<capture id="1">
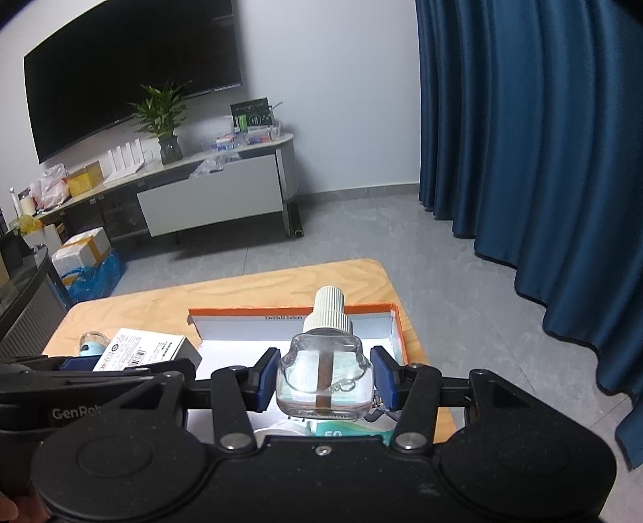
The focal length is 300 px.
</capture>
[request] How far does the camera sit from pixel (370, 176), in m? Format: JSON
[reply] {"estimate_m": 1.58}
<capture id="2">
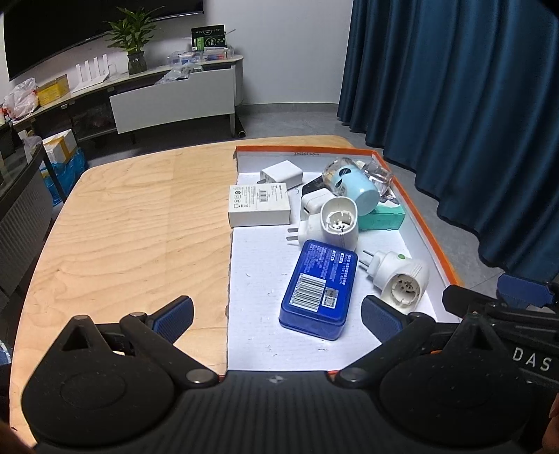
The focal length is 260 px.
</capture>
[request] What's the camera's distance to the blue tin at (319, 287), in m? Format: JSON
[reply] {"estimate_m": 0.23}
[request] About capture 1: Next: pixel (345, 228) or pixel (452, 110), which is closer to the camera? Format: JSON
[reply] {"estimate": "pixel (452, 110)"}
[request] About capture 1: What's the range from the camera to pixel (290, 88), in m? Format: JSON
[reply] {"estimate_m": 1.25}
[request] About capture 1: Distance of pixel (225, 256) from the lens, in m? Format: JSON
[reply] {"estimate_m": 1.28}
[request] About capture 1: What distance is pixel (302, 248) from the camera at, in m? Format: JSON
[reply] {"estimate_m": 1.27}
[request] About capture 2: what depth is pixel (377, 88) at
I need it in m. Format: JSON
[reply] {"estimate_m": 1.16}
